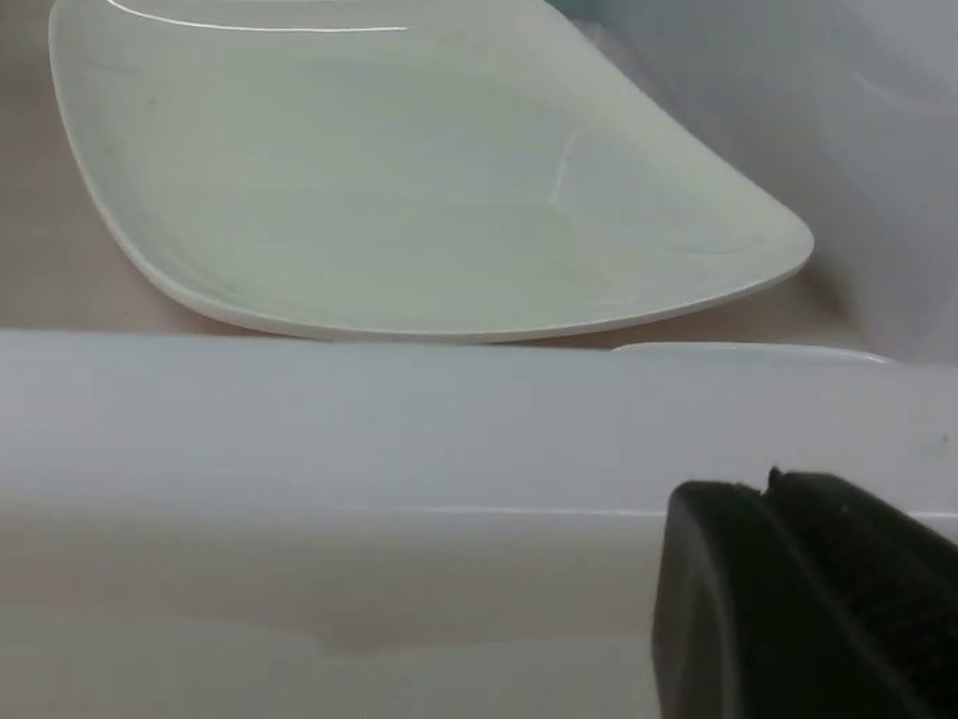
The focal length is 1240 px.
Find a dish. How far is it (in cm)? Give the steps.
Location: (384, 165)
Edges: (79, 165), (728, 165)
Apparent size = 728 - 79 = 649 px
Actual size ≈ 25.6 cm
Depth = focal length · actual size / apparent size = 1240 · 25.6 / 649 = 48.9 cm
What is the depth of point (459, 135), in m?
0.516
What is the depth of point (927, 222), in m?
0.388
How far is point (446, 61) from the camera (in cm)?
57.5
